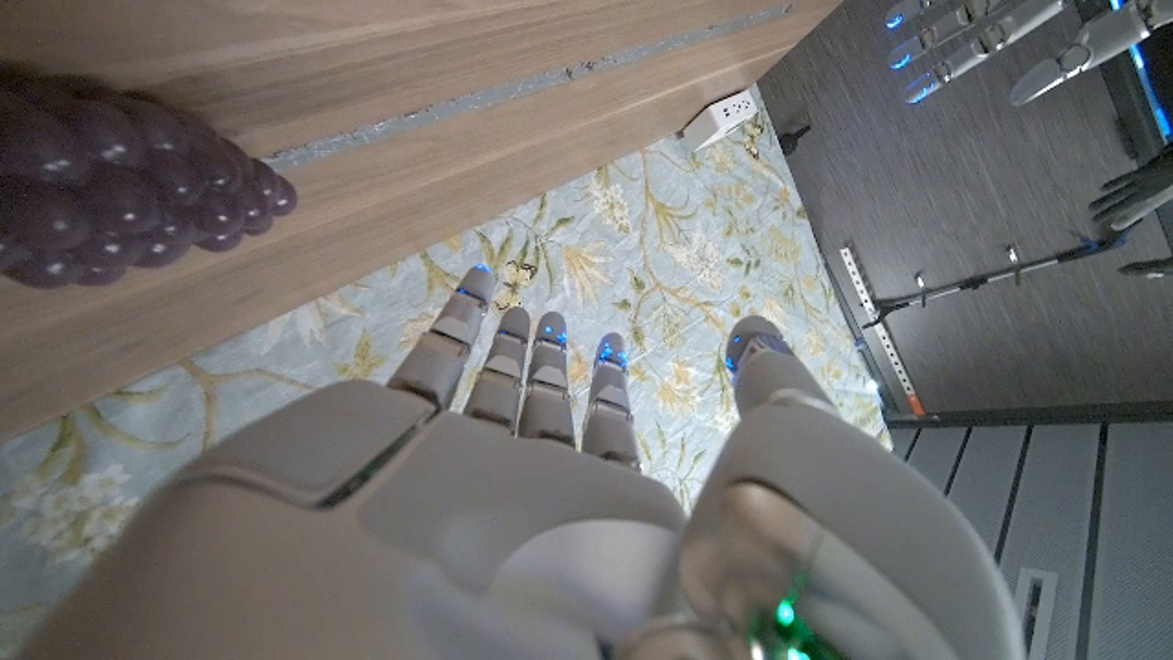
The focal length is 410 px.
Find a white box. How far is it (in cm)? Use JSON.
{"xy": [726, 120], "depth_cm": 73.1}
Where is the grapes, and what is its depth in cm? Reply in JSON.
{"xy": [112, 193], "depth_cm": 13.3}
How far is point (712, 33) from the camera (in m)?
0.440
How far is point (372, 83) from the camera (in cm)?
22.4
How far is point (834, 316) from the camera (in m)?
0.972
